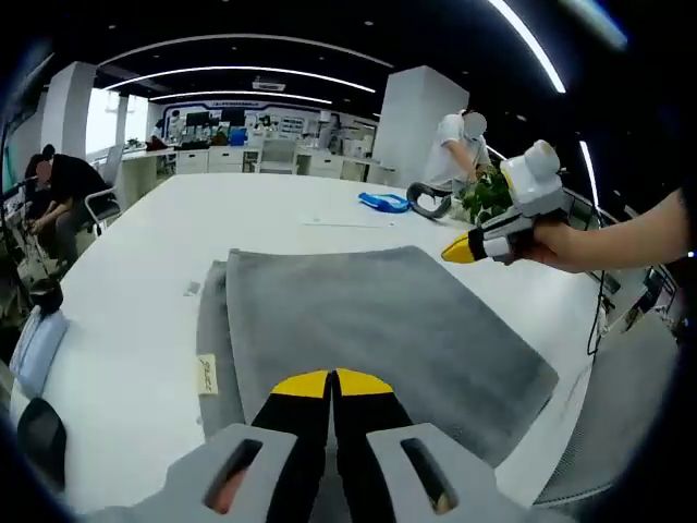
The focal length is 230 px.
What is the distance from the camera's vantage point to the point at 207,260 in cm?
28.8

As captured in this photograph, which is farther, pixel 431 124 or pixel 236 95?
pixel 236 95

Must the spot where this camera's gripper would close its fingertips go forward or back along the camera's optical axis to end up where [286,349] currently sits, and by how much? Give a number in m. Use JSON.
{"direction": "forward", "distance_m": 0.072}

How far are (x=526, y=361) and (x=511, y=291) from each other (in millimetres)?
220

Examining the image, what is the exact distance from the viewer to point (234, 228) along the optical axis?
395mm

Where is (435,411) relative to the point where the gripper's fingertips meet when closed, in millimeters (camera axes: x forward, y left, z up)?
(35, -84, -76)

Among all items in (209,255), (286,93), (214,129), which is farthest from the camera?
(286,93)

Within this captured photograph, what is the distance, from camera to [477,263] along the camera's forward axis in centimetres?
48.5

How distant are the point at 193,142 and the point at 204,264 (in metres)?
2.706

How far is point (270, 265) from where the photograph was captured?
309 millimetres

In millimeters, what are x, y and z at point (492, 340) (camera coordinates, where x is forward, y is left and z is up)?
(250, -203, -101)

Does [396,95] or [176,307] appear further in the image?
[396,95]

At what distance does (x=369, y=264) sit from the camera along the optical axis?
0.361m

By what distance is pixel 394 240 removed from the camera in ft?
1.626

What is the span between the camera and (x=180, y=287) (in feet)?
0.749

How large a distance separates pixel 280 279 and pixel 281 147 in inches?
99.11

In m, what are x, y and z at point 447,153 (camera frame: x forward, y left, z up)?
(1.250, -0.679, 0.719)

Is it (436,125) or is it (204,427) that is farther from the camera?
(436,125)

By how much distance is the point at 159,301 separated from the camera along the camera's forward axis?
199mm

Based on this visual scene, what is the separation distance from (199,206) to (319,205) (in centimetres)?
31.9

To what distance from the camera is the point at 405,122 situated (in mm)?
2945

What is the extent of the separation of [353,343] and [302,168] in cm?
280.6

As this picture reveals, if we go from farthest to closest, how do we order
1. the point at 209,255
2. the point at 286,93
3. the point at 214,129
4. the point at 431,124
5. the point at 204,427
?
the point at 286,93
the point at 214,129
the point at 431,124
the point at 209,255
the point at 204,427

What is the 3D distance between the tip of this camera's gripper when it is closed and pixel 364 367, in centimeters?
8.5

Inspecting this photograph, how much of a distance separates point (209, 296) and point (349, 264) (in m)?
0.205

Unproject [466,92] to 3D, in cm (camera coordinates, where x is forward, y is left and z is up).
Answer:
(266.6, -213.8, 294.8)

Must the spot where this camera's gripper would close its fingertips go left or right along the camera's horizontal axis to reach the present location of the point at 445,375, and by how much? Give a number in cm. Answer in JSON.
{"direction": "right", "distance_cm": 10.7}
